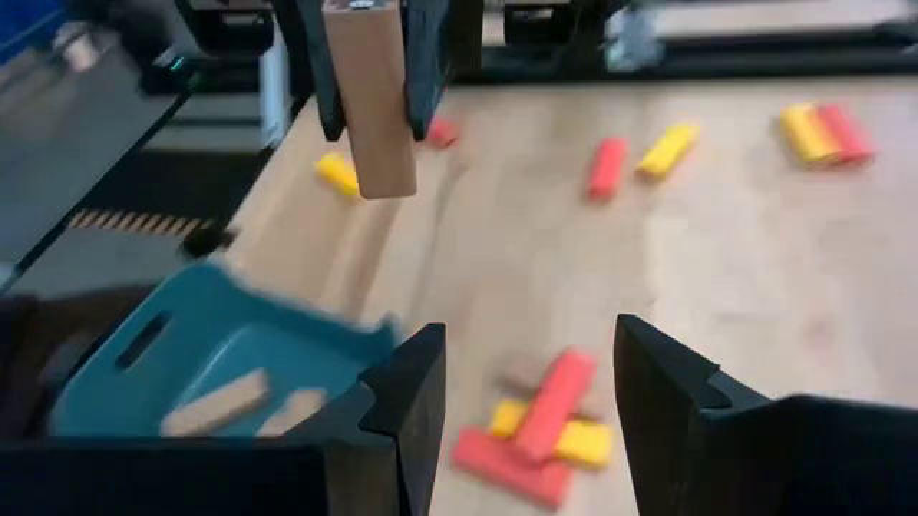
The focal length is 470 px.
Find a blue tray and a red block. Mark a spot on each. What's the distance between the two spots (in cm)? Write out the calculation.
Blue tray: pixel (205, 331), depth ≈ 36.9 cm
Red block: pixel (485, 457), depth ≈ 29.4 cm
Gap across the image ≈ 23.0 cm
Depth gap = 36.9 - 29.4 = 7.5 cm
Straight-line distance = √(gap across the image² + depth gap²) = √(23.0² + 7.5²) = 24.2 cm
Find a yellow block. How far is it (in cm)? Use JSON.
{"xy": [584, 443], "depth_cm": 29.1}
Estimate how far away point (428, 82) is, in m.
0.18
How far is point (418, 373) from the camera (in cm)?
8.5
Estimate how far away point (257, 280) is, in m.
0.44
